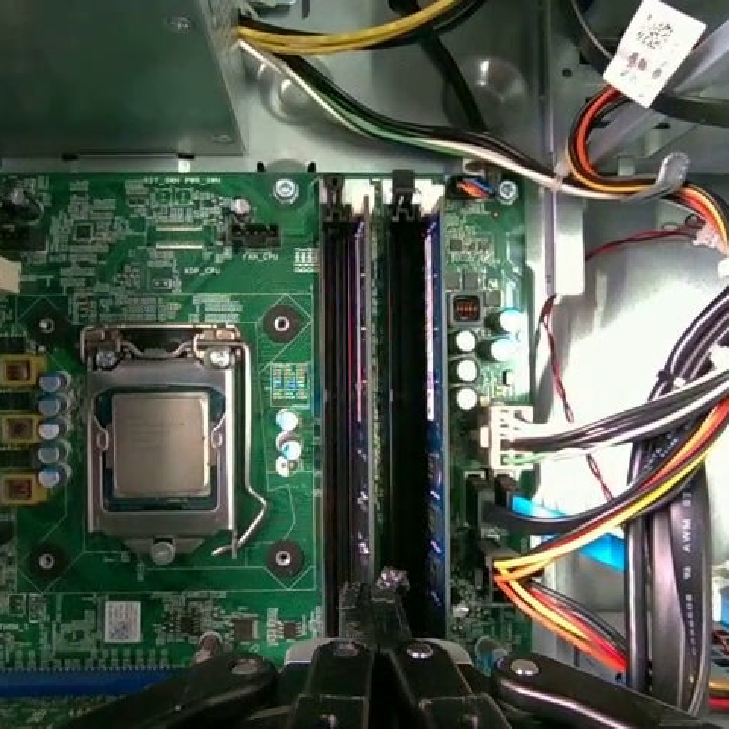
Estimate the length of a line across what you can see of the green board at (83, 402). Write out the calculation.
Actual size ≈ 15.7 cm
Edge pixels: (82, 176), (86, 667)
Size in pixels = √((86 − 82)² + (667 − 176)²) = 491 px
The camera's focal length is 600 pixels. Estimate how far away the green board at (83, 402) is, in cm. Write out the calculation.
Distance from the camera = focal length × actual size / size in pixels = 600 × 15.7 / 491 = 19.2 cm
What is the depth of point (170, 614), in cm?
19.1
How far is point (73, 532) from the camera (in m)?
0.191
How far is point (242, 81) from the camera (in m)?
0.190
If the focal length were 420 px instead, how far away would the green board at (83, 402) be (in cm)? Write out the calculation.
Distance from the camera = focal length × actual size / size in pixels = 420 × 15.7 / 491 = 13.4 cm
